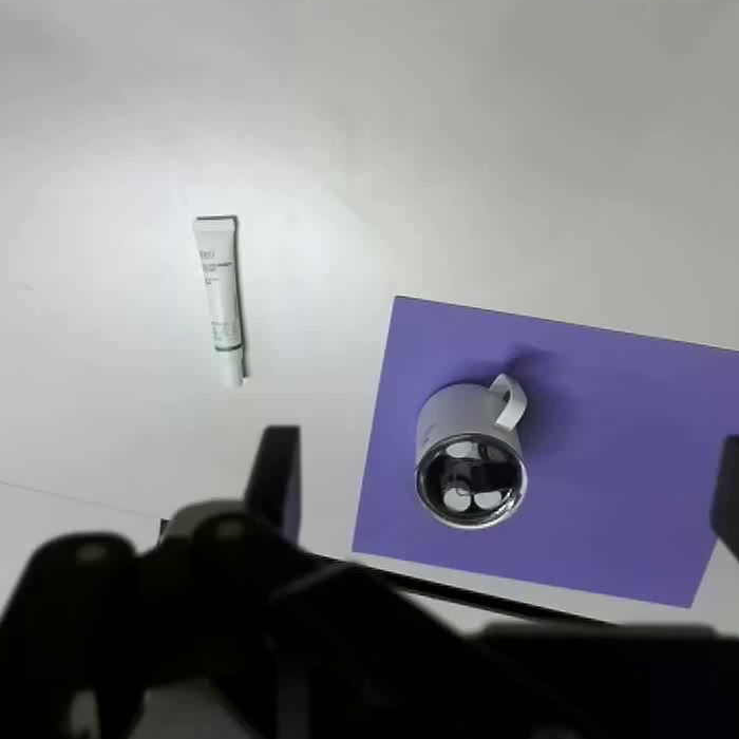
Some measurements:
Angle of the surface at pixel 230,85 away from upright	90 degrees
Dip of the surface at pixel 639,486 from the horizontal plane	1 degree
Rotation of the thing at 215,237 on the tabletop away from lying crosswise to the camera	89 degrees
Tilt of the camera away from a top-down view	23 degrees
